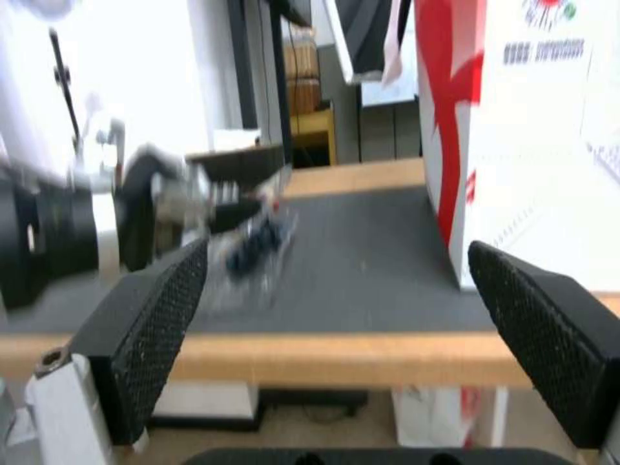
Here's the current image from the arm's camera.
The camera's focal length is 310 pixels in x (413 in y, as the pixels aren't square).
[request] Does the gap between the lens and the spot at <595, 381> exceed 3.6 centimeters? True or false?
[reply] True.
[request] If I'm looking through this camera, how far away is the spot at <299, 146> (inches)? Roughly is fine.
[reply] 102 inches.
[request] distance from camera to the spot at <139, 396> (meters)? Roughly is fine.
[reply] 0.07 meters.
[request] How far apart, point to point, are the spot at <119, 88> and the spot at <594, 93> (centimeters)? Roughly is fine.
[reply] 106 centimeters.
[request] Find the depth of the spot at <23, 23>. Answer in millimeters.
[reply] 892 millimeters.
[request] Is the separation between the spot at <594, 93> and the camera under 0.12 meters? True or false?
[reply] False.
